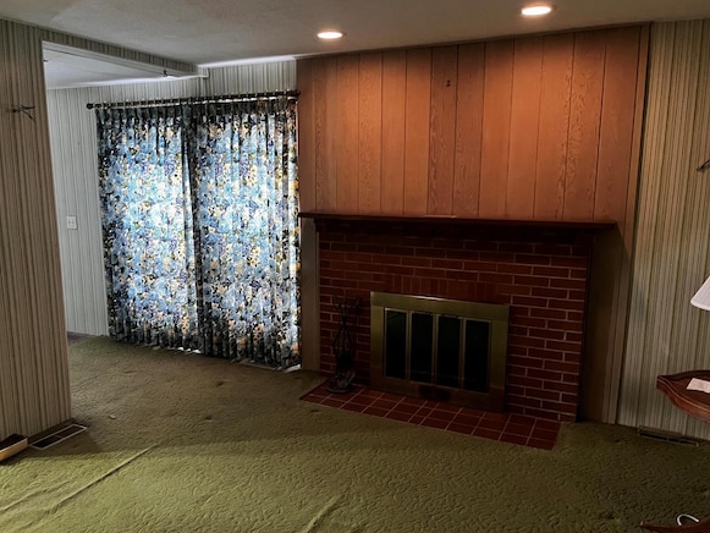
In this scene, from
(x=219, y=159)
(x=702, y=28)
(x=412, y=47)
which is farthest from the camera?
(x=219, y=159)

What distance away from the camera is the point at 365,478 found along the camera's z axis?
2.77m

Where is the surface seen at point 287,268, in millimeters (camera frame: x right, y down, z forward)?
(-486, 13, 4130)

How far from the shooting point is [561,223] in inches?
125

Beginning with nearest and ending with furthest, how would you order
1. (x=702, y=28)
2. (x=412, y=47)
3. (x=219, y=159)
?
(x=702, y=28)
(x=412, y=47)
(x=219, y=159)

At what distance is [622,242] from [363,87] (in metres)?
1.83

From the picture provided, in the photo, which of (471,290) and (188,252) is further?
(188,252)

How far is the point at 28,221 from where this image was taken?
3011 mm

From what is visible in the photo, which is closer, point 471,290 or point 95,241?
point 471,290

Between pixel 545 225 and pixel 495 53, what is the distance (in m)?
1.05

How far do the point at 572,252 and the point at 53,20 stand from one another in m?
3.01

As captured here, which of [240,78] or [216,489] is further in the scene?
[240,78]

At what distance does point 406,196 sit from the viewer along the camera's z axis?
3.70 meters

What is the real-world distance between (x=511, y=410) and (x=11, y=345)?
286 centimetres

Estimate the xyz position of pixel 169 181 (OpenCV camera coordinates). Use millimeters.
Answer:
(-1451, -663, 4443)

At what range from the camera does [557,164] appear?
3.29 meters

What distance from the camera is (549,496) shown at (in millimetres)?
2638

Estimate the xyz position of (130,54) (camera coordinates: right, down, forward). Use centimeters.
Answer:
(-142, -134, 360)

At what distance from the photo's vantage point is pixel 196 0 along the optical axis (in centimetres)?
253

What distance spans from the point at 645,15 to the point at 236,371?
3.34m

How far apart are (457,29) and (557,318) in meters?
1.71

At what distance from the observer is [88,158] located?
4.78 meters

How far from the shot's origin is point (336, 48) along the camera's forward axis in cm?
358
